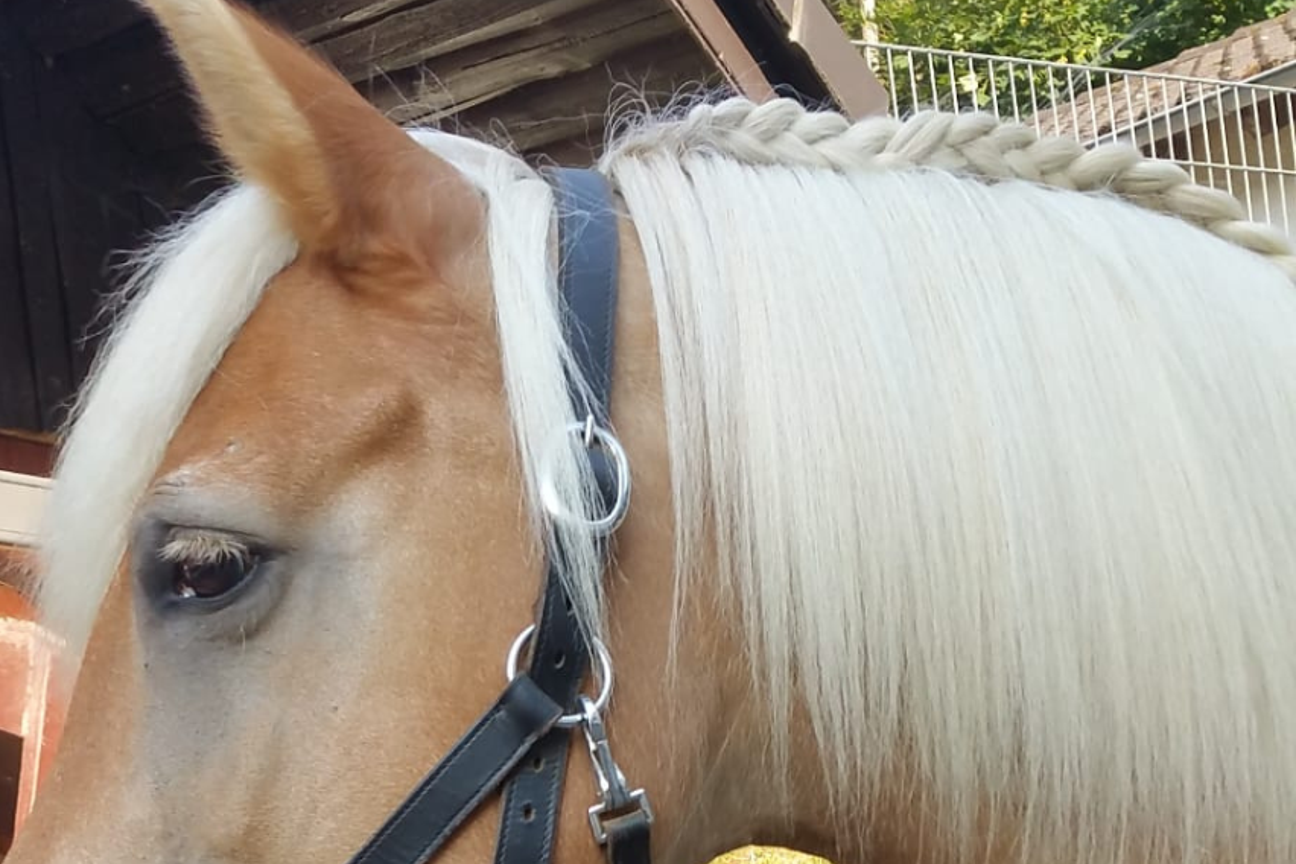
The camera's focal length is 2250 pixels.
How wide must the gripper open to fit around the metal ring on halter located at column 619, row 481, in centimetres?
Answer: ~4.7 cm
